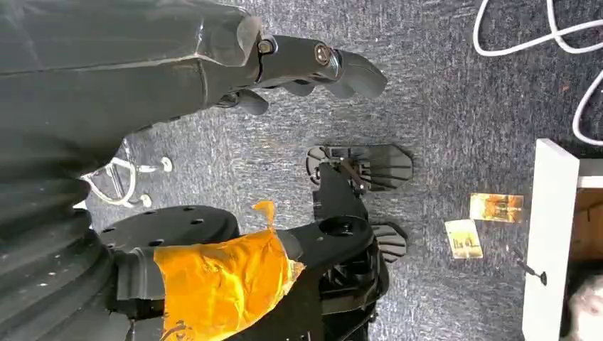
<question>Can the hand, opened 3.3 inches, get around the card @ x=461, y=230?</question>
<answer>Yes.</answer>
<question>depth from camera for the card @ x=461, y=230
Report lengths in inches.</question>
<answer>25.1 inches.</answer>
